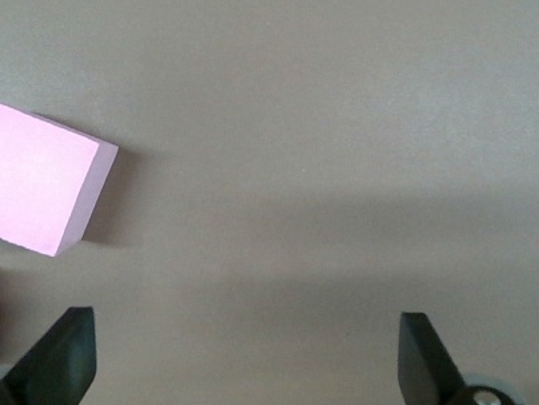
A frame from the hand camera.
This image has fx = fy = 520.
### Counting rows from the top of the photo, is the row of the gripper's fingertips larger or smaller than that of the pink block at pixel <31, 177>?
larger

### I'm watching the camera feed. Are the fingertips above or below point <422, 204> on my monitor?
below

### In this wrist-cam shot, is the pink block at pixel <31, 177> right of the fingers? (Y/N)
N

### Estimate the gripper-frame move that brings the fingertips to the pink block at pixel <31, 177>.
114 mm left, 36 mm up and 97 mm forward

